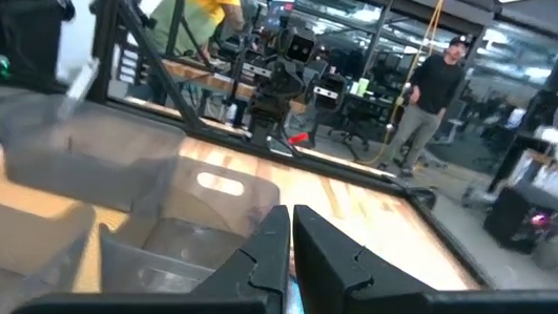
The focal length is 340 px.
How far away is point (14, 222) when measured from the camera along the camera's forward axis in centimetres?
26.4

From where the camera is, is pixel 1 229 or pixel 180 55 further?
pixel 180 55

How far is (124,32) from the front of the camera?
0.701m

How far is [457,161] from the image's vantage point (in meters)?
4.975

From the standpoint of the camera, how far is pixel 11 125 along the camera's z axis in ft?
1.273

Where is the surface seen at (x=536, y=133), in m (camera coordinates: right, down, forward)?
(2.912, -0.259, 3.970)

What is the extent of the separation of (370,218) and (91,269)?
0.470 meters

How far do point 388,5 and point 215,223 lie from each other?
4.762 meters

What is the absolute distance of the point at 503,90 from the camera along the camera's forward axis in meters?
4.638

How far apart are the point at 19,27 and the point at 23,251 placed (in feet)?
2.252

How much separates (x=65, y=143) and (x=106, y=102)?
27.4cm

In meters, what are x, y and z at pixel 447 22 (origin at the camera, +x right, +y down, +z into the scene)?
(2.169, -1.735, 4.524)

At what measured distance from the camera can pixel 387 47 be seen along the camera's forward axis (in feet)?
15.035

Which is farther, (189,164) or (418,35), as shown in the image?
(418,35)

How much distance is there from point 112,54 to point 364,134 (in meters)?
4.522

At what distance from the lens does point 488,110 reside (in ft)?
15.541

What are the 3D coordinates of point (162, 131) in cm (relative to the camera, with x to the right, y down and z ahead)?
(-17.3, -3.7, 50.2)

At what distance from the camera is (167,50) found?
6.079 feet

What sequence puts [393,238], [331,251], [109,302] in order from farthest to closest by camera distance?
1. [393,238]
2. [331,251]
3. [109,302]

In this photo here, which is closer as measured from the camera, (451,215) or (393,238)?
(393,238)

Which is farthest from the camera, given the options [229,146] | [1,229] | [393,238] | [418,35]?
[418,35]

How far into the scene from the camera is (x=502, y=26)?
4.471 metres

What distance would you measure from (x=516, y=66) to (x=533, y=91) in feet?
1.273
